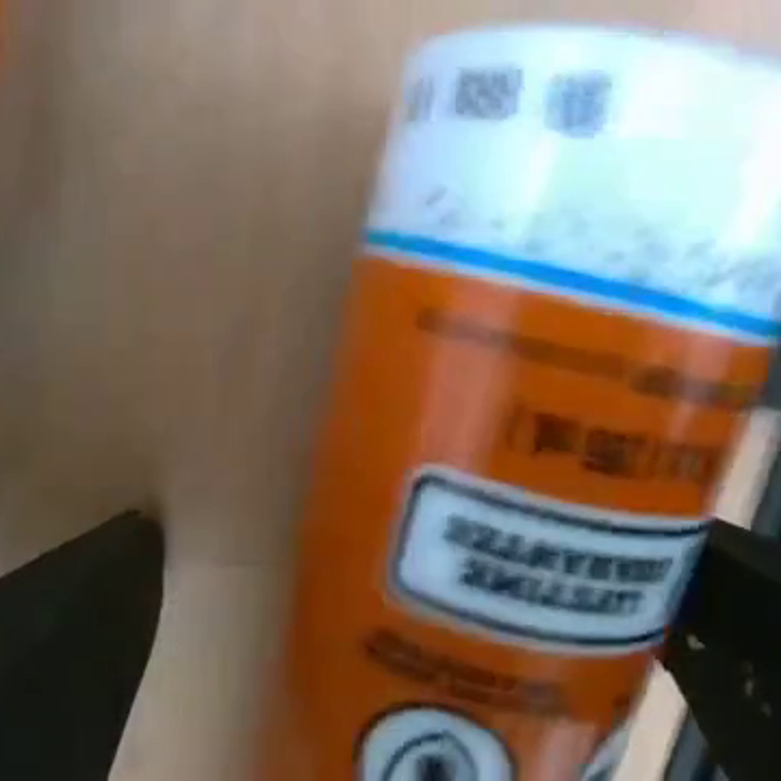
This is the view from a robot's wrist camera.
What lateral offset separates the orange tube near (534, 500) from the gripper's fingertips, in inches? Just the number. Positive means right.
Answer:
0.4
